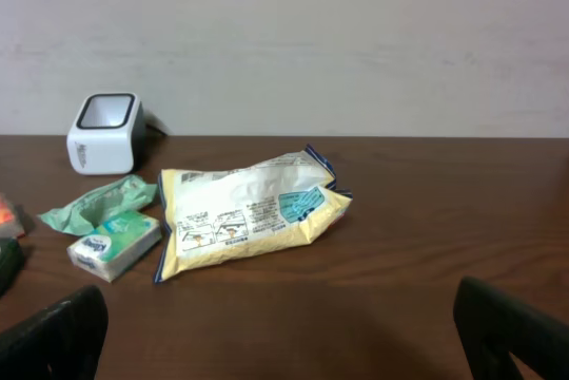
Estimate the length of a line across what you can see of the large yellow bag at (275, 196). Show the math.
Physical span ≈ 17.9 cm
Edge pixels: (166, 224), (335, 181)
Span in the image = √((335 - 166)² + (224 - 181)²) = 174 px
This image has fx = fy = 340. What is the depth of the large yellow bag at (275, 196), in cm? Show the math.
Depth = focal length × physical span / span in the image = 340 × 17.9 / 174 = 35.0 cm
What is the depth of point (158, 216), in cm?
40.2
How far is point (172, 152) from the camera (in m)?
0.551
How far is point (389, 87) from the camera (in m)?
0.555
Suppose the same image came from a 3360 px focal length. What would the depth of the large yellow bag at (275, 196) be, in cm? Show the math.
Depth = focal length × physical span / span in the image = 3360 × 17.9 / 174 = 345.7 cm
